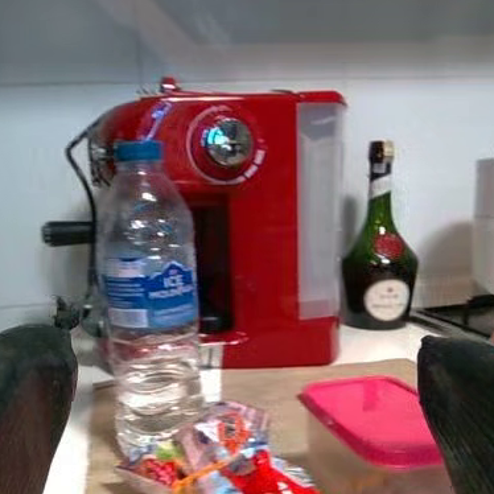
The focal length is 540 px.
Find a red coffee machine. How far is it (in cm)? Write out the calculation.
Pixel: (252, 160)
Edges: (208, 354), (216, 92)
Span in the image = sqrt((216 - 208)^2 + (354 - 92)^2) = 262 px
True span: about 25.0 cm
Depth = focal length * true span / span in the image = 540 * 25.0 / 262 = 51.5 cm
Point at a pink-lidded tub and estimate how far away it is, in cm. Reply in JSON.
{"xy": [378, 470], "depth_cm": 23.5}
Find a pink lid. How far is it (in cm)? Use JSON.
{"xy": [373, 414], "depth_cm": 27.5}
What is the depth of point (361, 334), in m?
0.674
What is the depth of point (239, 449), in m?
0.283
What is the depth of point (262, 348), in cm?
55.1
